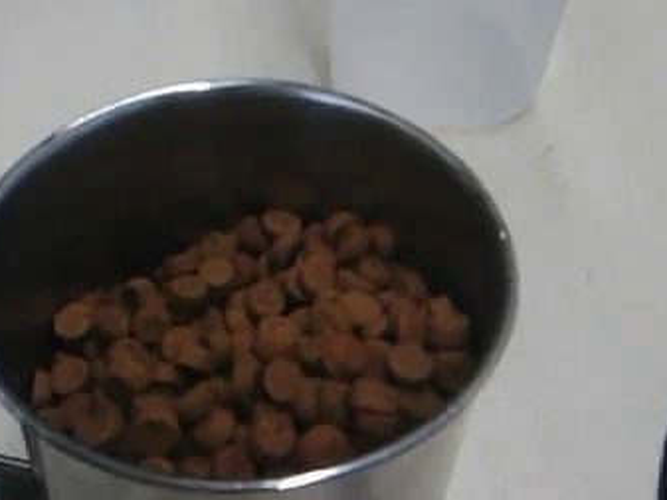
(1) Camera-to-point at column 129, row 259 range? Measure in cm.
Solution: 19.2 centimetres
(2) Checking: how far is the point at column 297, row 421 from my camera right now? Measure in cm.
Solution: 15.7 centimetres
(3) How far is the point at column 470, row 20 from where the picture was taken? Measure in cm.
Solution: 26.0 centimetres
